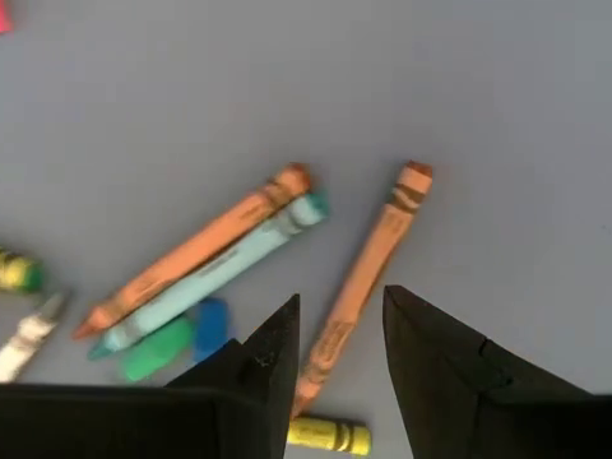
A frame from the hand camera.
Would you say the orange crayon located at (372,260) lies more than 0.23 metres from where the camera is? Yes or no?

No

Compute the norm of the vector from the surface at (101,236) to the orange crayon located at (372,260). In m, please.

~0.084 metres

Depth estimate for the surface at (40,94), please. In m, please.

~0.115 metres

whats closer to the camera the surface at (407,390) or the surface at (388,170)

The surface at (407,390)

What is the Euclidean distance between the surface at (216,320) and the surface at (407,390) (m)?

~0.065 metres

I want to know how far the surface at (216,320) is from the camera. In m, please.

~0.127 metres

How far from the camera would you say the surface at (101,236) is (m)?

~0.126 metres

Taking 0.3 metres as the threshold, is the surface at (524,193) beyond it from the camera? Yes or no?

No

